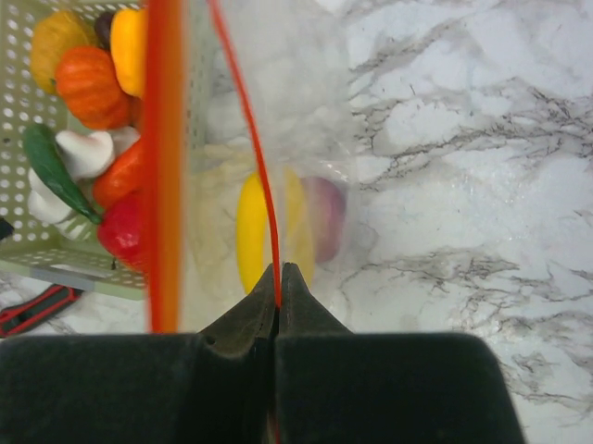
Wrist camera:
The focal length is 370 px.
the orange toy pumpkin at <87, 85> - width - 0.05 meters
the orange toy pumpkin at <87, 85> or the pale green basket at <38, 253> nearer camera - the orange toy pumpkin
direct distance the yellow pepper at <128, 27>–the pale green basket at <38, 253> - 0.26 meters
